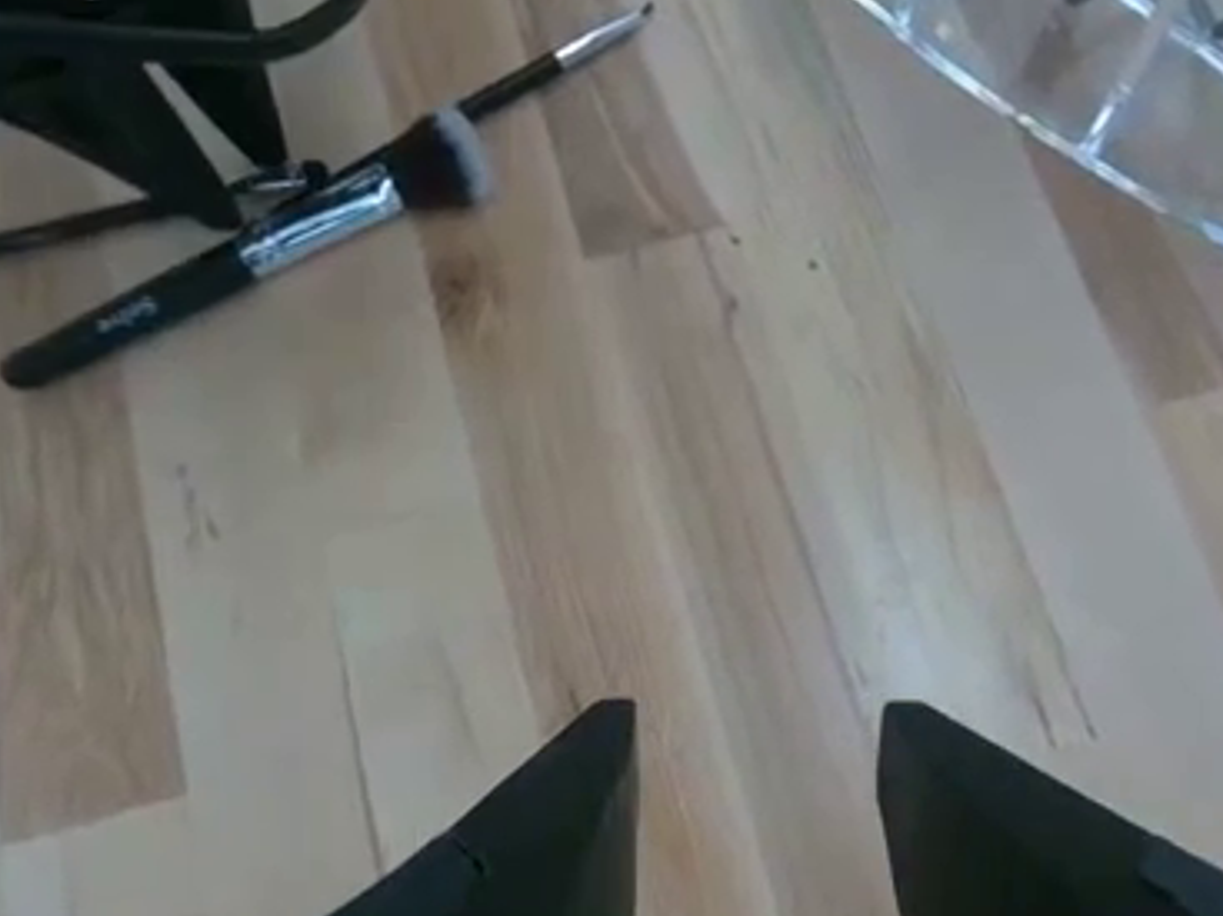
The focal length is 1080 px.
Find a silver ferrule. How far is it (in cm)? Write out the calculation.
Location: (361, 201)
Opposite edges: (245, 259), (394, 184)
Span in pixels = √((394 - 245)² + (259 - 184)²) = 167 px
True span ≈ 4.6 cm
Depth = focal length × true span / span in pixels = 1080 × 4.6 / 167 = 29.7 cm
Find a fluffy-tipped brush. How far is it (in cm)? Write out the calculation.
Location: (428, 174)
Opposite edges: (78, 316), (481, 148)
Span in pixels = √((481 - 78)² + (316 - 148)²) = 437 px
True span ≈ 12.1 cm
Depth = focal length × true span / span in pixels = 1080 × 12.1 / 437 = 29.9 cm
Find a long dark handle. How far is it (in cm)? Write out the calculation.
Location: (211, 278)
Opposite edges: (4, 381), (240, 263)
Span in pixels = √((240 - 4)² + (381 - 263)²) = 264 px
True span ≈ 7.1 cm
Depth = focal length × true span / span in pixels = 1080 × 7.1 / 264 = 29.0 cm
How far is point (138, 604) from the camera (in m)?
0.28
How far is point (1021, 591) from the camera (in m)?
0.27
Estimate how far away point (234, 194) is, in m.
0.30
